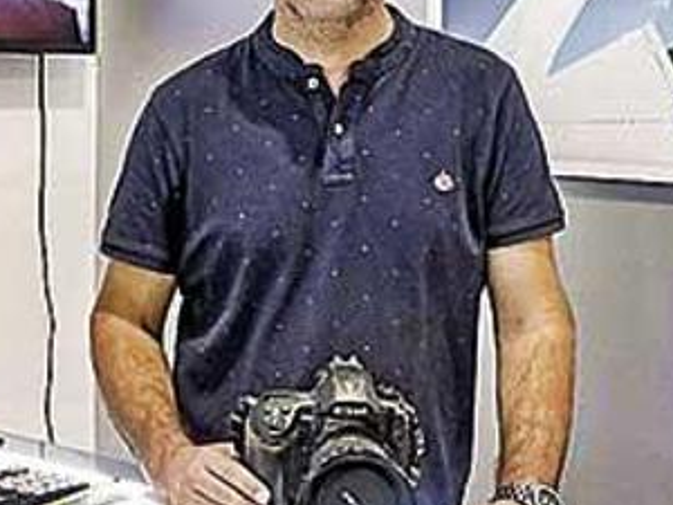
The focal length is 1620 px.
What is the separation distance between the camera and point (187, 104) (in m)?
2.19

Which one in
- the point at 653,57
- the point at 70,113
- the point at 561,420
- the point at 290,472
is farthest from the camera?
the point at 70,113

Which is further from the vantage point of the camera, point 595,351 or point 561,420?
point 595,351

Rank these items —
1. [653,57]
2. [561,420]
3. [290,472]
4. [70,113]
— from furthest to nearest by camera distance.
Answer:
[70,113]
[653,57]
[561,420]
[290,472]

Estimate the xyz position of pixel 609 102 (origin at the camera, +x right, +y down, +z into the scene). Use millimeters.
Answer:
(463, -257, 2800)

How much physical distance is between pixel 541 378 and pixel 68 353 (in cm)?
153

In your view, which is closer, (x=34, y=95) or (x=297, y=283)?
(x=297, y=283)

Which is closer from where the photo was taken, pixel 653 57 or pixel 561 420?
pixel 561 420

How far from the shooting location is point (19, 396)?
3236 millimetres

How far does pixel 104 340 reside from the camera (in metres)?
2.09

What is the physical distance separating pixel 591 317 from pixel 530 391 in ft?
2.77

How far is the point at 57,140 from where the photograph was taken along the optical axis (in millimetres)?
3282

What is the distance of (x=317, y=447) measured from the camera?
4.88 feet

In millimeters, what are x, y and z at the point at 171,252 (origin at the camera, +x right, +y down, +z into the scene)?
(-222, 0, 2167)

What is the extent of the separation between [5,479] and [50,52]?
1.52m

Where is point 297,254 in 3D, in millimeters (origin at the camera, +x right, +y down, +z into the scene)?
(-52, 3, 2117)

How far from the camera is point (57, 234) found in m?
3.30

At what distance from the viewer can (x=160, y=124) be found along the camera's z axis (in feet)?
7.18

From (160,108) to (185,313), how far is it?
0.28 m

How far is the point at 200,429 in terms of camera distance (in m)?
2.19

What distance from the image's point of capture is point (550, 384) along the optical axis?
2.08 m

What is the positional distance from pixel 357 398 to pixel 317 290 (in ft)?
1.94

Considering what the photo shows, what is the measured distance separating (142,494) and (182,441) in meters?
0.17
